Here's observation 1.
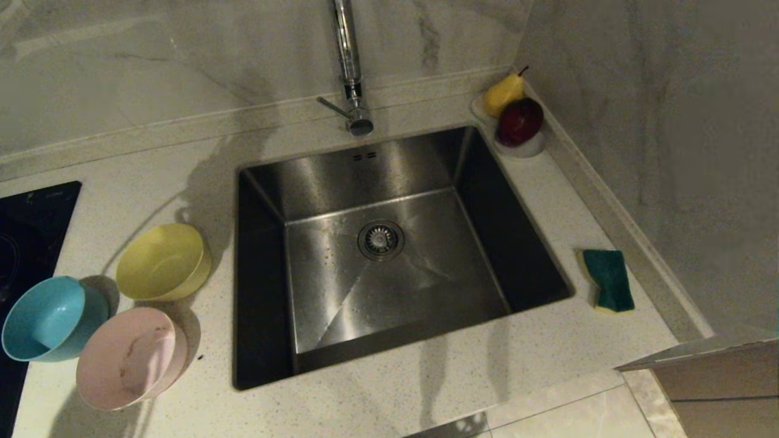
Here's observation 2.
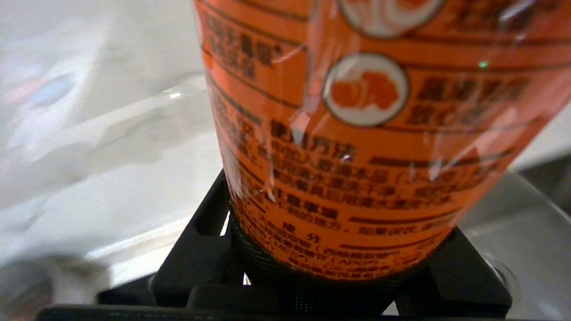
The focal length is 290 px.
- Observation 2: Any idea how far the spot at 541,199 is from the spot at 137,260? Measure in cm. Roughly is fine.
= 82
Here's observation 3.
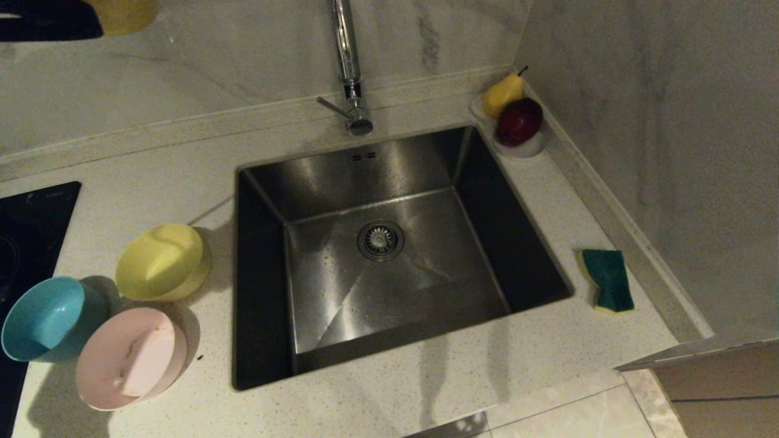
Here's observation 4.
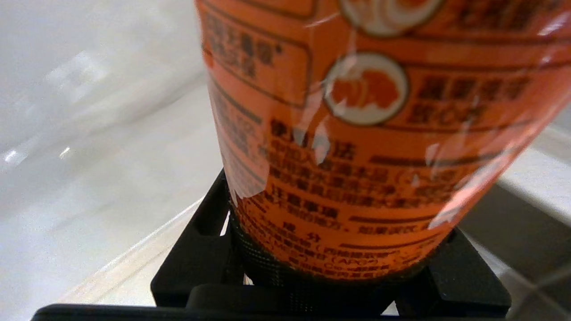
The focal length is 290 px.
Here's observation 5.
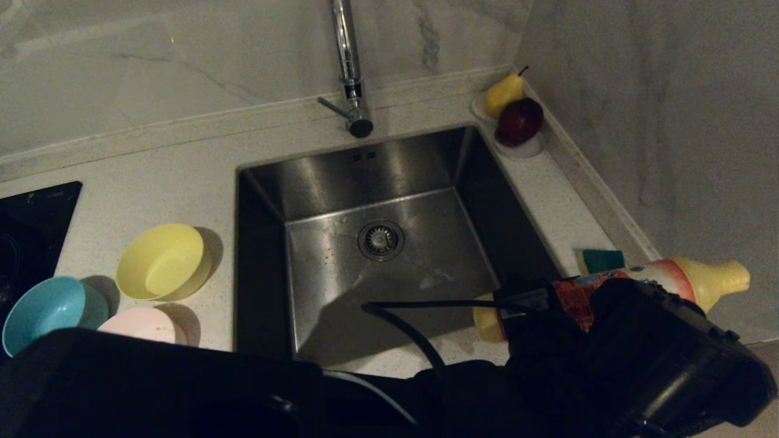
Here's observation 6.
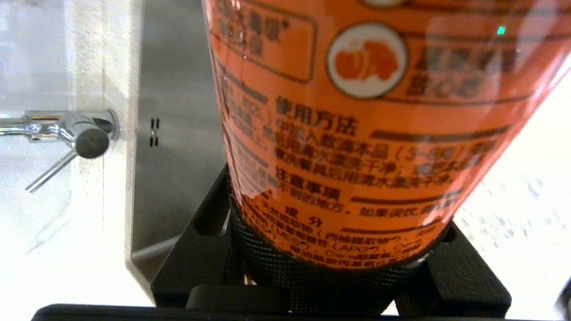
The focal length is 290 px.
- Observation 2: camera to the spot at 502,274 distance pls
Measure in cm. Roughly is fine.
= 59
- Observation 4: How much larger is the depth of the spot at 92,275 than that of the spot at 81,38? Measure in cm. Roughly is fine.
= 17
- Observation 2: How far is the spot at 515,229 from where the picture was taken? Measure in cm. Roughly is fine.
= 65
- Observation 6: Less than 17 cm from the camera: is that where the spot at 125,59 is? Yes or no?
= no
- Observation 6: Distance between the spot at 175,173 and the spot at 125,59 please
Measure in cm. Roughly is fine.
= 21
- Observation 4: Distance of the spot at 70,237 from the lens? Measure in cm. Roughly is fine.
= 42
